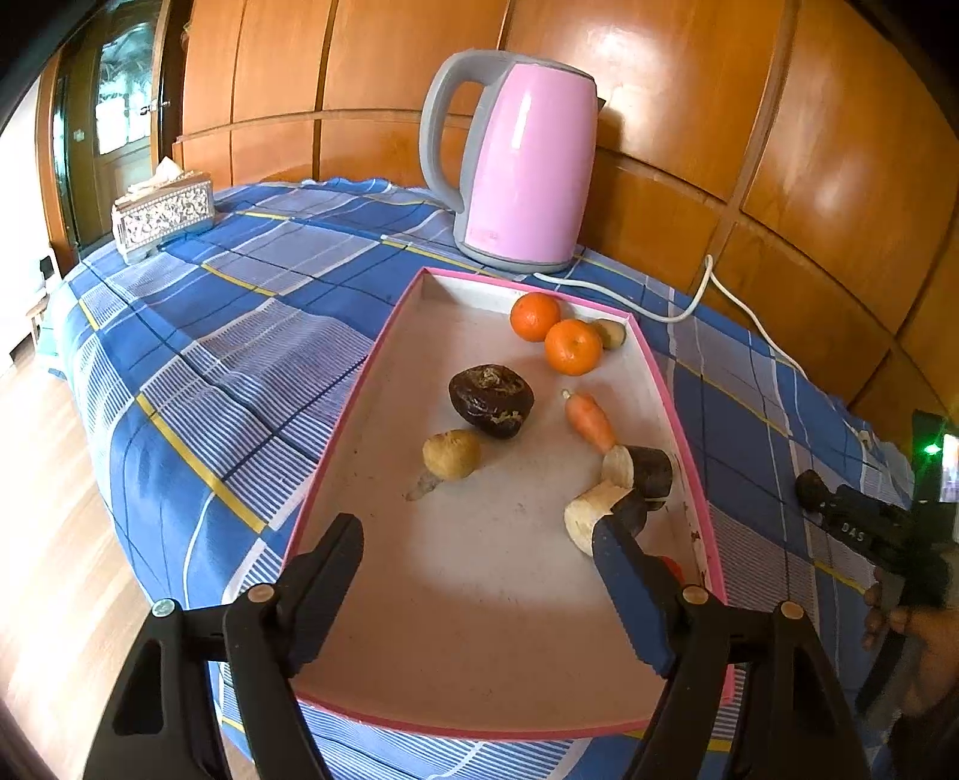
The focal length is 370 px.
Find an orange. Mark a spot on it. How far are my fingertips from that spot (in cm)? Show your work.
Where the fingertips would meet: pixel (476, 513), depth ~ 13.1 cm
Orange: pixel (574, 345), depth ~ 24.2 cm
Ahead = object depth - fingertip depth = 24.2 - 13.1 = 11.1 cm
Right of the fingertips ~ 6.7 cm
Down from the fingertips ~ -8.4 cm
Total distance = sqrt(ahead**2 + right**2 + down**2) = sqrt(11.1**2 + 6.7**2 + (-8.4)**2) = 15.4 cm
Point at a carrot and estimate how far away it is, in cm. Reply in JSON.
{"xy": [584, 413], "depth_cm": 21.4}
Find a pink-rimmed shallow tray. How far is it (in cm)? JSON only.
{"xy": [474, 624], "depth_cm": 13.8}
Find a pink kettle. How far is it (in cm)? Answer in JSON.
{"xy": [517, 204], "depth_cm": 32.6}
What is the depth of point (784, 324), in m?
0.408
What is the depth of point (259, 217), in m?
0.444
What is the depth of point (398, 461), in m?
0.188
